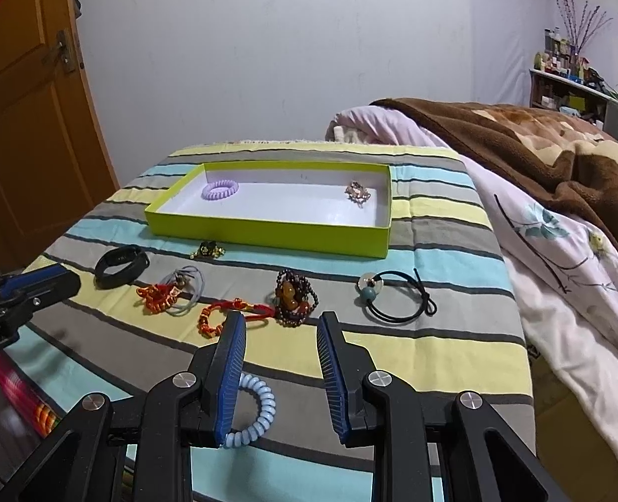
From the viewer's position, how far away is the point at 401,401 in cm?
7.0

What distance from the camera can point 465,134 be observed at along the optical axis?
2.045 ft

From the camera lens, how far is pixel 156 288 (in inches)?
9.98

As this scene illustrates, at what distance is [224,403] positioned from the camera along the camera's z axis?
72 millimetres

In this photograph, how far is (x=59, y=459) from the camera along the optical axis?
4.1cm

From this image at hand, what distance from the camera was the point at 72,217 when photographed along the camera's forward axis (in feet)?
3.423

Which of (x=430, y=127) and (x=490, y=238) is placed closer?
(x=490, y=238)

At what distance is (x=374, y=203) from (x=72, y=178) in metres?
1.203

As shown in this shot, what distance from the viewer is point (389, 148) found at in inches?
20.15

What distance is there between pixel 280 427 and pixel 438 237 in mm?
234

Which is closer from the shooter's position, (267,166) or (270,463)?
(270,463)

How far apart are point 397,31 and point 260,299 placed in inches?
63.58

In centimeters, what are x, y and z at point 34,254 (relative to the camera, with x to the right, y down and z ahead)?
(-141.0, 3.1, 110.8)

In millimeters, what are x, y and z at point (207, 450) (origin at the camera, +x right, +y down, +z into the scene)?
(-58, 121, 149)

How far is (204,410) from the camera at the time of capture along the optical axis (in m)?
0.069

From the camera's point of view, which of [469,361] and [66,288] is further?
[469,361]

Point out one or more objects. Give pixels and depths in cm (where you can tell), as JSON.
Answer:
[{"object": "dark beaded bracelet", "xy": [294, 299]}, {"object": "brown blanket", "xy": [555, 150]}, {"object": "pale blue coil hair tie", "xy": [257, 413]}, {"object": "round bead", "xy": [368, 293], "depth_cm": 23.9}]

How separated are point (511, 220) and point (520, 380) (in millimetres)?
332
